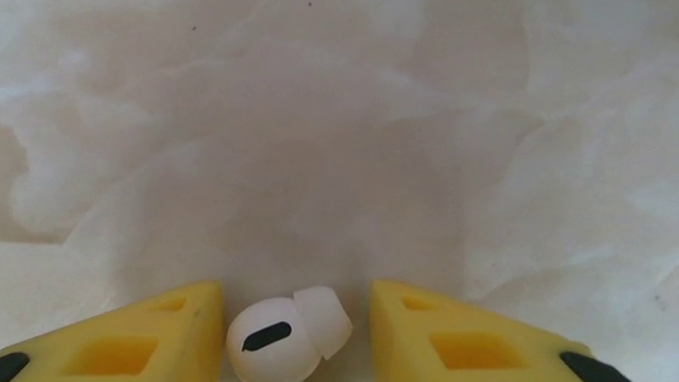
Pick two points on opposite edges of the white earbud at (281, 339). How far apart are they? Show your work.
Actual span: about 2.0 cm
Opposite edges: (231, 323), (332, 355)
Span in the image = sqrt((332 - 231)^2 + (355 - 323)^2) = 106 px
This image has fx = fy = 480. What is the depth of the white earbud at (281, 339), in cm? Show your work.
Depth = focal length * actual span / span in the image = 480 * 2.0 / 106 = 9.1 cm
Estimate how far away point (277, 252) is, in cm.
9.2
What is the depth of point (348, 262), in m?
0.09
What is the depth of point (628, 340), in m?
0.10
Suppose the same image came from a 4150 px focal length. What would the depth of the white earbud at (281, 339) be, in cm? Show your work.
Depth = focal length * actual span / span in the image = 4150 * 2.0 / 106 = 78.3 cm
